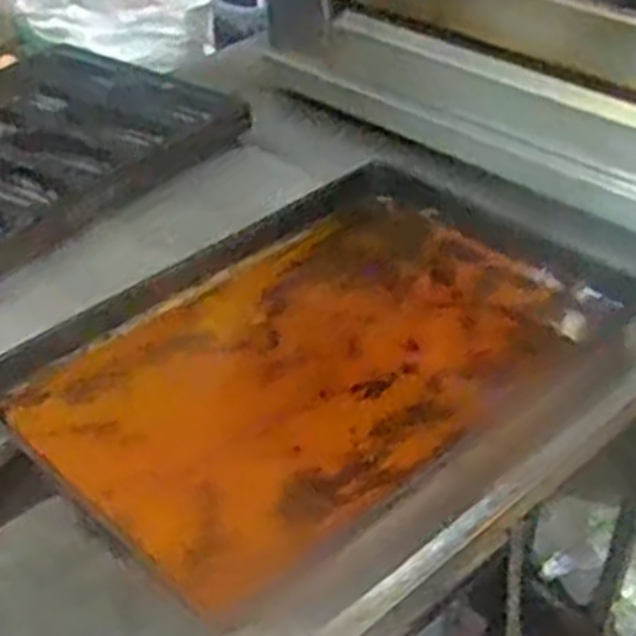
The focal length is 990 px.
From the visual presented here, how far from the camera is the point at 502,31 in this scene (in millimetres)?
1311

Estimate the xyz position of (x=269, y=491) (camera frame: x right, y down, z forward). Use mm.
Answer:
(-43, 153, 864)

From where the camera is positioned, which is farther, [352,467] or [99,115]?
[99,115]

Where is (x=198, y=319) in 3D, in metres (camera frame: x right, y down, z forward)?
(-0.125, 0.002, 1.031)

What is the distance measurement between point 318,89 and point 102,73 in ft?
1.110

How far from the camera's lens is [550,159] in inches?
51.73

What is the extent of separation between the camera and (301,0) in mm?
1491

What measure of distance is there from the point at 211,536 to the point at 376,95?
0.855 metres

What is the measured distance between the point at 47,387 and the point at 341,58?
75.8 cm

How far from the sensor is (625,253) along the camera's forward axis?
1.298 m

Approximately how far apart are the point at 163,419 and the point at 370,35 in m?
0.761

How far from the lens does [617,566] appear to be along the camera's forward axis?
137.1 centimetres

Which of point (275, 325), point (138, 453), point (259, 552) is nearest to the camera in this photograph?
point (259, 552)

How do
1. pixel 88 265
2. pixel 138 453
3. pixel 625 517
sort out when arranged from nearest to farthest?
pixel 138 453, pixel 88 265, pixel 625 517

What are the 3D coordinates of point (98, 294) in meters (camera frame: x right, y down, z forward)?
(-0.243, -0.025, 1.090)

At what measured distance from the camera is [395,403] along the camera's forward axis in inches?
36.49

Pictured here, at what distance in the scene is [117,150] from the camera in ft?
4.494

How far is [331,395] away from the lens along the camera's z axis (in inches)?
37.27

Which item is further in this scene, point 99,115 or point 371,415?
point 99,115

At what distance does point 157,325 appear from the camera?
103.2 cm

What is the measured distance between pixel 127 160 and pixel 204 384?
1.571 feet

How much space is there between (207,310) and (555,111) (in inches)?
22.43

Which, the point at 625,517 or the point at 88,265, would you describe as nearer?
the point at 88,265
